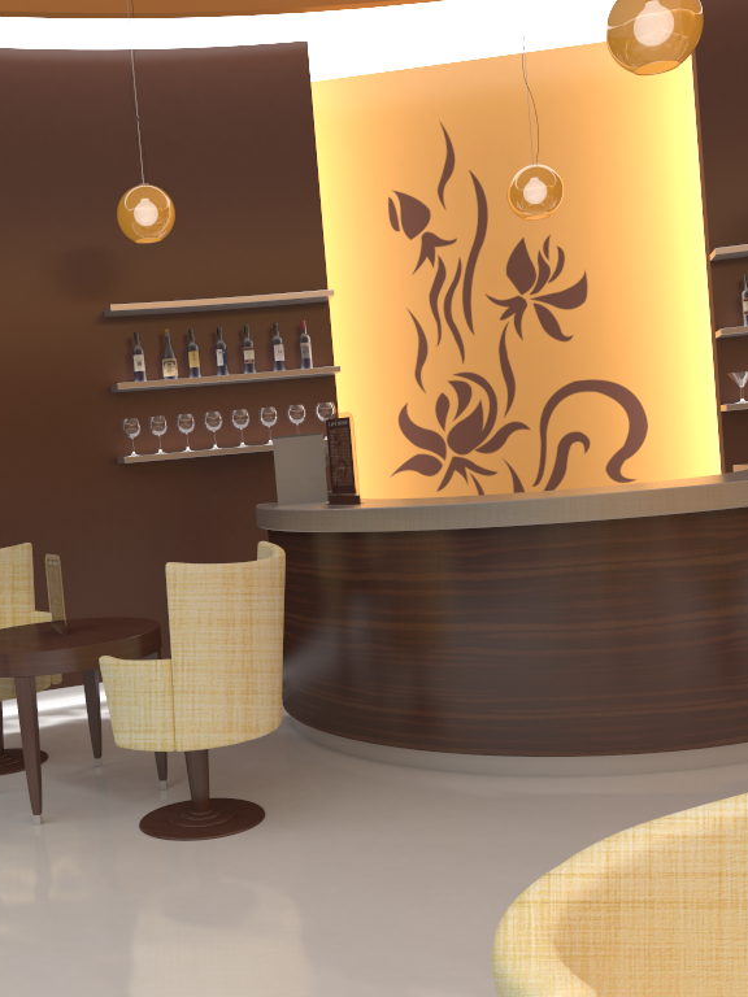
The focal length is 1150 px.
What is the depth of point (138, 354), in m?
6.659
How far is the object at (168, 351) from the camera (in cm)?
674.8
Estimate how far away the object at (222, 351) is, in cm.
679.2
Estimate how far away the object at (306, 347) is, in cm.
683.3
